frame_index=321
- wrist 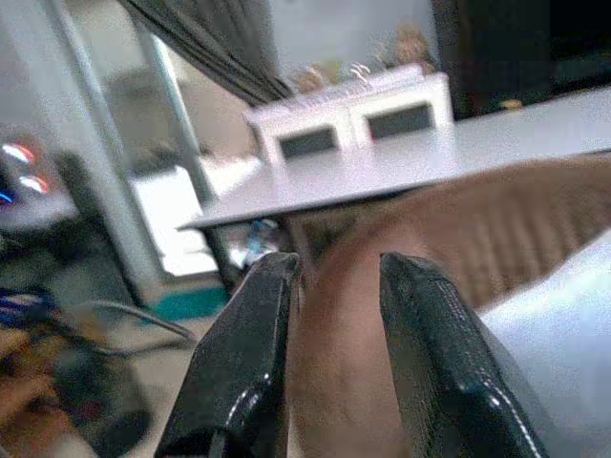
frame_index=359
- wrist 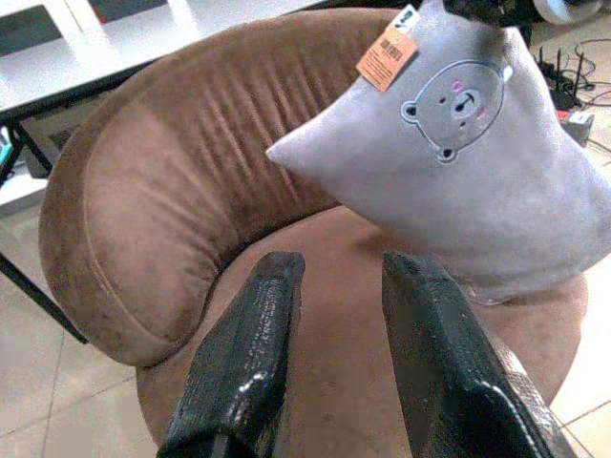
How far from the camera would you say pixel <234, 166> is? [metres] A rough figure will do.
about 0.73m
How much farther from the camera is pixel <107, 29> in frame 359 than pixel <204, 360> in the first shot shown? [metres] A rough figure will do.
1.06m
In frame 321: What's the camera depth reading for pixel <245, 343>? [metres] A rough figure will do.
about 0.06m
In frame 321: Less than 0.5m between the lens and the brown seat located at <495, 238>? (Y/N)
N
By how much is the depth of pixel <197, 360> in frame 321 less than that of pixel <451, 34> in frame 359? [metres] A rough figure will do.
0.27m
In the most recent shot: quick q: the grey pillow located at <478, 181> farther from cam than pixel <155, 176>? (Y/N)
N
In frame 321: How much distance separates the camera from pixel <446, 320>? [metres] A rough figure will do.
about 0.07m
